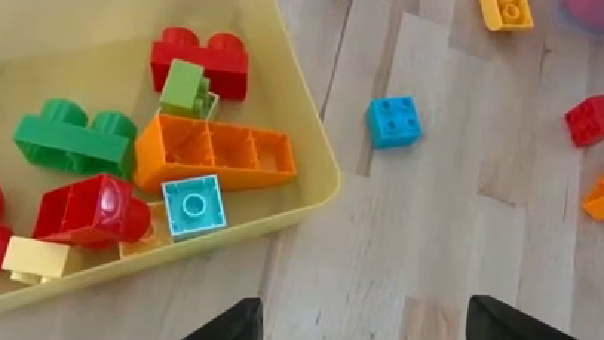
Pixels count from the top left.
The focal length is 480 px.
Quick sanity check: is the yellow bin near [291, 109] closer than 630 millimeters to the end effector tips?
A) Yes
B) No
A
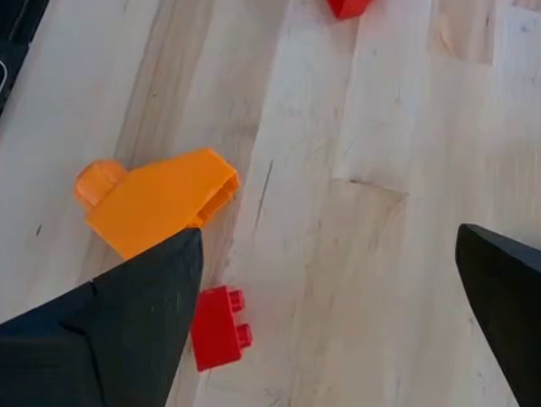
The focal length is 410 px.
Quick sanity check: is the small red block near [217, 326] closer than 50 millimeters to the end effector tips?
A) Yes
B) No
B
